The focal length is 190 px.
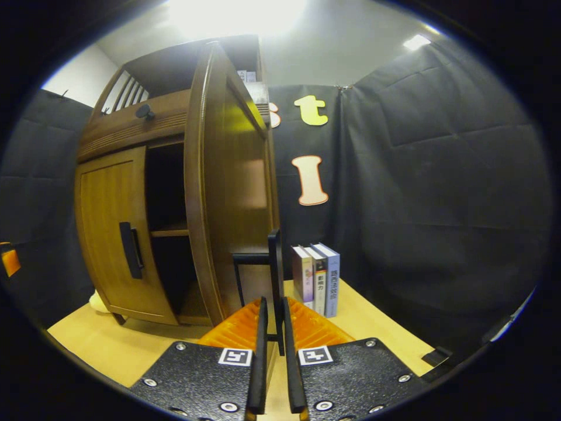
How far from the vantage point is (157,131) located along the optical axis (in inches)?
12.91

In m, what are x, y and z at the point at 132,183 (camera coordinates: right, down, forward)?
(-0.336, -0.074, 0.328)

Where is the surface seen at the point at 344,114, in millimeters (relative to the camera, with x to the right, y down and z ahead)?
(439, -735, 1073)

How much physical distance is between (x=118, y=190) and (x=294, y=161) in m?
0.984

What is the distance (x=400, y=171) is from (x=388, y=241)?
0.358 metres

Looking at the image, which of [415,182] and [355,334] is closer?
[355,334]

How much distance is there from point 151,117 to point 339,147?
1.077m

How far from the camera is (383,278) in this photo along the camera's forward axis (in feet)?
2.520

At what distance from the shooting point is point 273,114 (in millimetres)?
1141

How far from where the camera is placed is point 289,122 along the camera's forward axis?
44.64 inches

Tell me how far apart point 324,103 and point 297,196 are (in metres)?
0.795

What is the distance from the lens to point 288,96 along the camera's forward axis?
1143 millimetres

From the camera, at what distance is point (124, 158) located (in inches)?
12.51

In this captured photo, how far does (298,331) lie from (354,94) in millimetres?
1365

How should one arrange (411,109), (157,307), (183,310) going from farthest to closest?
(411,109) > (183,310) > (157,307)

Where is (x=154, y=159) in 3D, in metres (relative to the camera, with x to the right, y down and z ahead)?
(-0.339, -0.161, 0.410)

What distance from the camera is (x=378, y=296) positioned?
0.778 m

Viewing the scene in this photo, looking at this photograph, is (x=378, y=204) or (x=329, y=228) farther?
(x=329, y=228)

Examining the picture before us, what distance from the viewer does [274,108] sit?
1.143 metres

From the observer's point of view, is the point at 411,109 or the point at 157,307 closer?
the point at 157,307

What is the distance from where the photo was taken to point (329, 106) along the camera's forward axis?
1.114 meters

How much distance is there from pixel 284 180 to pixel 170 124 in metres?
0.849

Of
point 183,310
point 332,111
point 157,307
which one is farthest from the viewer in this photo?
point 332,111
